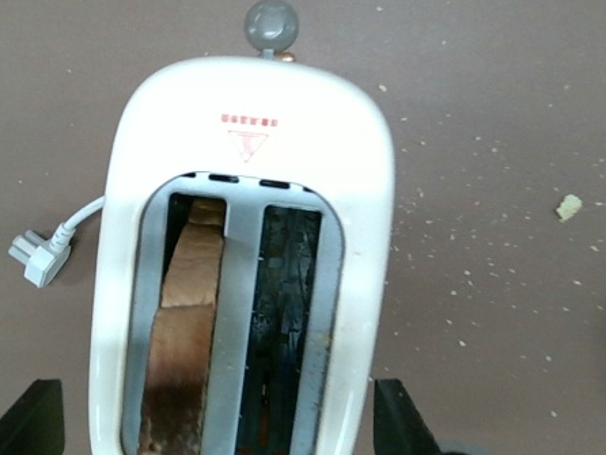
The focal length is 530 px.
Q1. How far past the fingertips, in the pointing direction, is the toaster?
A1. Still 6.4 centimetres.

Q2. To get my fingers lined up with the slice, which way and how far do I move sideways?
A2. Should be 1.1 centimetres to the left.

Q3. Determine the left-right offset of the toaster from the fingertips.
A3. About 0.7 centimetres to the right, I think.

